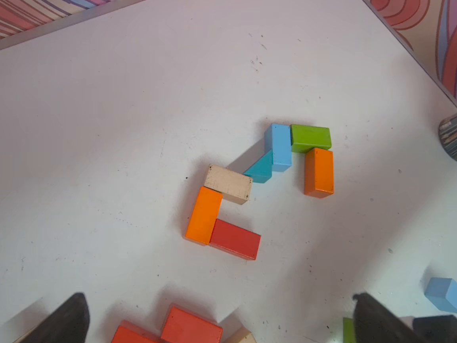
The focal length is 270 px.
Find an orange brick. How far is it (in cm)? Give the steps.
Location: (320, 162)
Edges: (319, 148), (319, 197)
Apparent span = 197 - 148 = 49 px
Real span ≈ 6.4 cm
Depth = focal length × real span / apparent span = 270 × 6.4 / 49 = 35.3 cm
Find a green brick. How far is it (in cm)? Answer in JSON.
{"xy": [309, 137], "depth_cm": 37.9}
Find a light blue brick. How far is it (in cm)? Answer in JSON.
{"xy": [449, 297], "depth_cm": 34.2}
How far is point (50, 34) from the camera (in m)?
0.386
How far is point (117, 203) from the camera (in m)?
0.325
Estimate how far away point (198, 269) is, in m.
0.318
